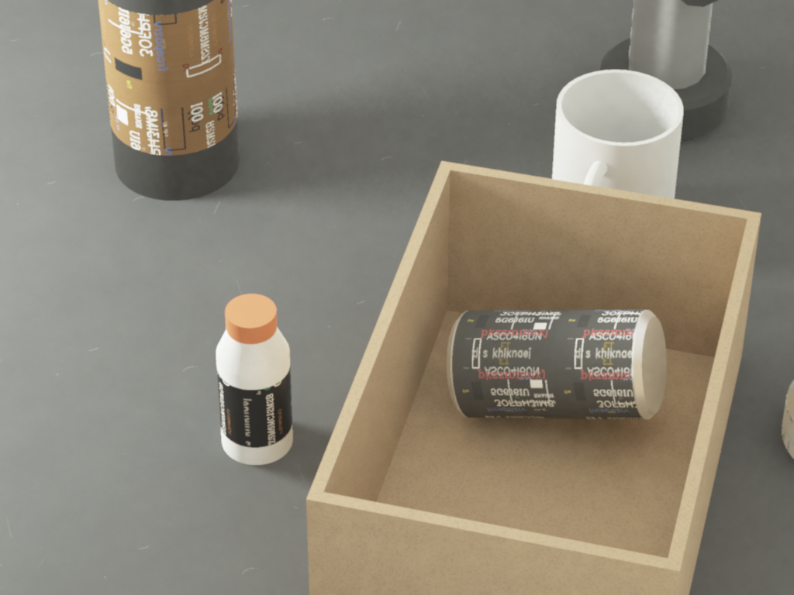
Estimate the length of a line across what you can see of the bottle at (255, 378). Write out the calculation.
True span: about 4.3 cm
Edge pixels: (218, 381), (290, 377)
Apparent span = sqrt((290 - 218)^2 + (381 - 377)^2) = 72 px
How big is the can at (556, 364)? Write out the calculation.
True span: about 13.3 cm
Edge pixels: (447, 364), (666, 364)
Apparent span = 666 - 447 = 219 px
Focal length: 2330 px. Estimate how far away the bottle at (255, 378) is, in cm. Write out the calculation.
Depth = focal length * true span / apparent span = 2330 * 4.3 / 72 = 139.2 cm
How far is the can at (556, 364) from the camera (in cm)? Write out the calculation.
Depth = focal length * true span / apparent span = 2330 * 13.3 / 219 = 141.5 cm
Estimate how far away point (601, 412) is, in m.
1.392
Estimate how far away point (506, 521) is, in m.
1.386
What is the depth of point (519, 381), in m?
1.396
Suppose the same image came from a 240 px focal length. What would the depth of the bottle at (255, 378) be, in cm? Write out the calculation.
Depth = focal length * true span / apparent span = 240 * 4.3 / 72 = 14.3 cm
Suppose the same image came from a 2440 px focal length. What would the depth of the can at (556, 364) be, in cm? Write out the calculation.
Depth = focal length * true span / apparent span = 2440 * 13.3 / 219 = 148.2 cm
